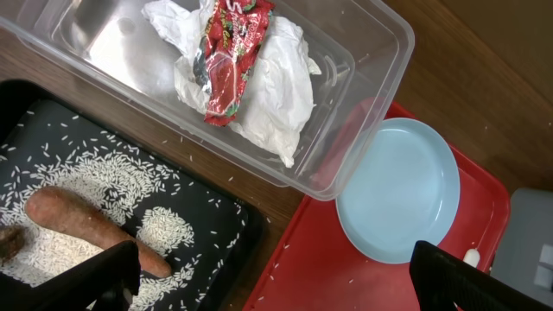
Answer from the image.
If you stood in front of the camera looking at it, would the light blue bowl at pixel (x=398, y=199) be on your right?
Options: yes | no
no
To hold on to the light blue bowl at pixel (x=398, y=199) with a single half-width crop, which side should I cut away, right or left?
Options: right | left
left
